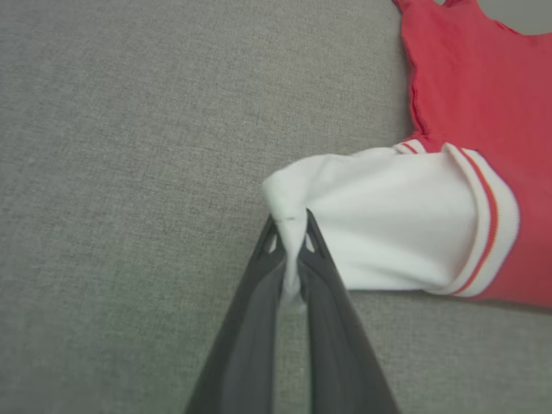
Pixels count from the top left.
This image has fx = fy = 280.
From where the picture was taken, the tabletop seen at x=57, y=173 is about 5 inches away.
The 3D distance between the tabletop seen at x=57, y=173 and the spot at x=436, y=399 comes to 8 inches.
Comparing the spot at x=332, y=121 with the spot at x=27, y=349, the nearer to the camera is the spot at x=27, y=349.
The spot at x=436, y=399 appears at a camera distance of 5 inches.
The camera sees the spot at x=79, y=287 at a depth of 4 inches.
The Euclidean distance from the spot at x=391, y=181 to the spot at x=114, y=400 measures 5 inches.
